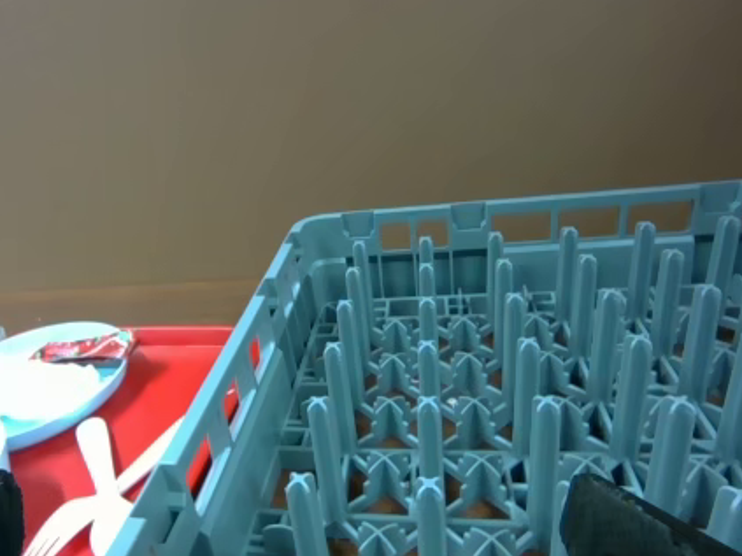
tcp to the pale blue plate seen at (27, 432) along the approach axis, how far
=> 26.6 centimetres.
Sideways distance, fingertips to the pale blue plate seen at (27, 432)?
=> Left: 20.0 centimetres.
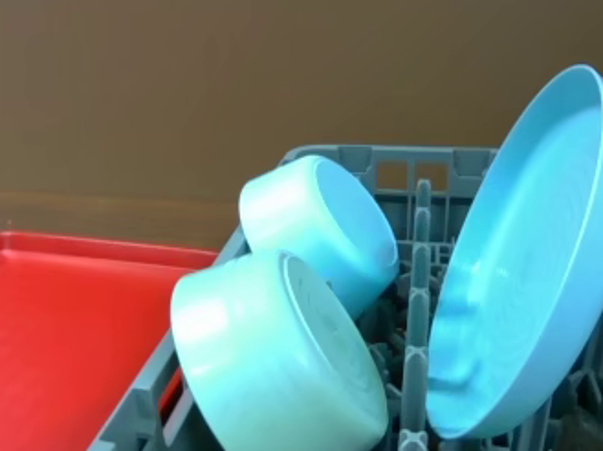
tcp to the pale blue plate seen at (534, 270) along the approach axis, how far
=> 21.0 centimetres.
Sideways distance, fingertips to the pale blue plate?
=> Right: 14.2 centimetres.
